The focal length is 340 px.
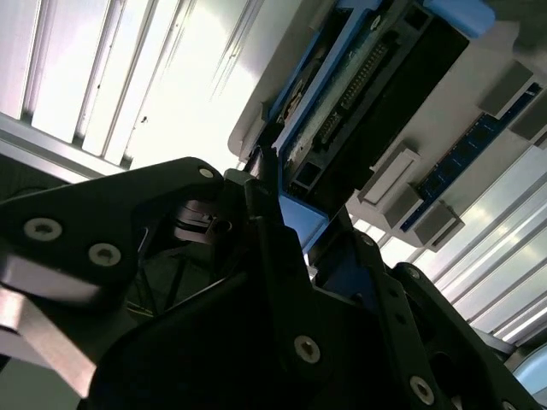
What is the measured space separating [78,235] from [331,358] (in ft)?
0.18

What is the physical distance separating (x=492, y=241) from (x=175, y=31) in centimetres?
33.3

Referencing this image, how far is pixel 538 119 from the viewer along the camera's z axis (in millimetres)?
240

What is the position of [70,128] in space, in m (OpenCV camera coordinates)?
(-0.160, -0.060, 0.267)

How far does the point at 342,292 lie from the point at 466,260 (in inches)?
11.23

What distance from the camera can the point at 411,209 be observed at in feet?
0.89

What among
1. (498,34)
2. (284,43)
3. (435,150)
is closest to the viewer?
(498,34)

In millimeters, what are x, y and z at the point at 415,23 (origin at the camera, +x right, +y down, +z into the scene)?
(40, -50, 92)

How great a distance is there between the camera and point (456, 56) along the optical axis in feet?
0.32

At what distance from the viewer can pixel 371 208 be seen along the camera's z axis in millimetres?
288

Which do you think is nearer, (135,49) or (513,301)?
(135,49)

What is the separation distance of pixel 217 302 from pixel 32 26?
0.26 metres

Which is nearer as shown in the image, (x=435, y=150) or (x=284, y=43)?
(x=284, y=43)

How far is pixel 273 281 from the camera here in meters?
0.07

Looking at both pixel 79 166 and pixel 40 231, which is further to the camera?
pixel 79 166

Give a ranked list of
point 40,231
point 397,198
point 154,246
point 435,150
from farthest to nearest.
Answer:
point 397,198 → point 435,150 → point 154,246 → point 40,231

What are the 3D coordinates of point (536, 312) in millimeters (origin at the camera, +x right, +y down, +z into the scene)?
(294, 121, 373)

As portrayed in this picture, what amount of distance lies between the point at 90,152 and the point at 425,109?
0.27m

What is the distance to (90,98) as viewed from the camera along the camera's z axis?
25.6 centimetres

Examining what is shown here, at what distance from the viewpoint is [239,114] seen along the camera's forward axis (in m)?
0.26

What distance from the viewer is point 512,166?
0.28m

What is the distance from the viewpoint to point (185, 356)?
0.200ft

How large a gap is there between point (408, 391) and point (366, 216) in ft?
0.80
